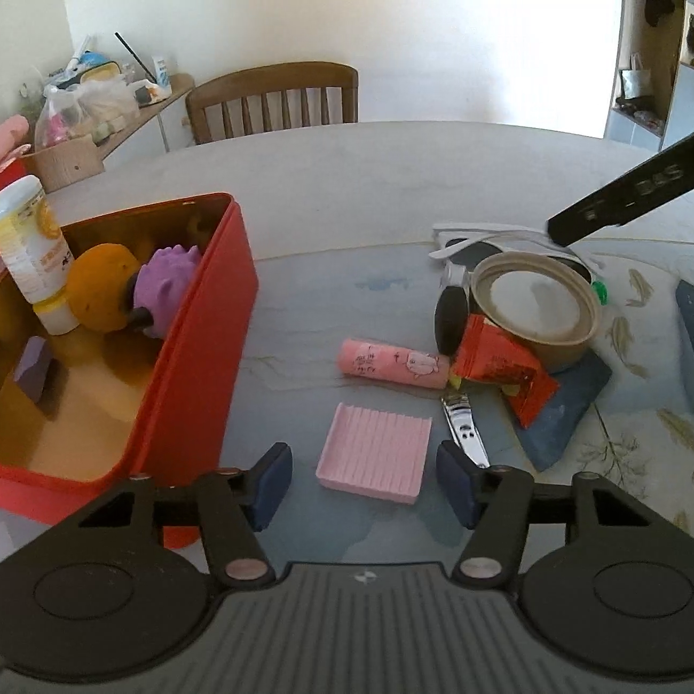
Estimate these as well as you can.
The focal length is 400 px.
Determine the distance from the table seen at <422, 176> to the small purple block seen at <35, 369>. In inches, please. 13.7 inches.
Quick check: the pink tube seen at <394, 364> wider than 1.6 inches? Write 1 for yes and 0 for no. 0
